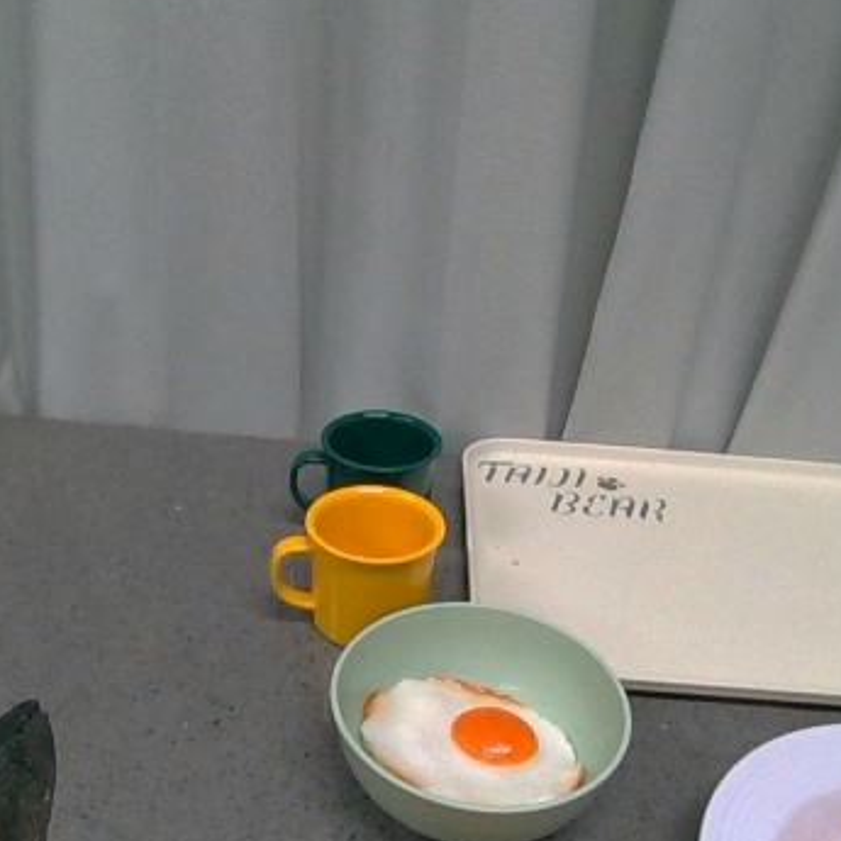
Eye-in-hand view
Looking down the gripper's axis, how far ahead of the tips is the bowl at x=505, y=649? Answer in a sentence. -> In the pointing direction, the distance still to close between the jaws and the bowl at x=505, y=649 is 324 mm.
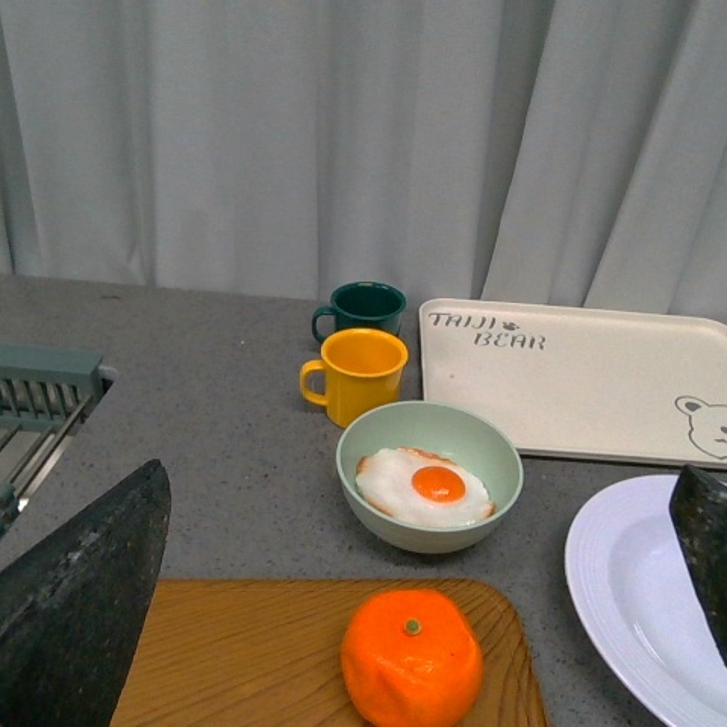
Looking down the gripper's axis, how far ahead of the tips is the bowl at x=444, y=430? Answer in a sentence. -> In the pointing direction, the distance still to close between the jaws and the bowl at x=444, y=430 is 322 mm.
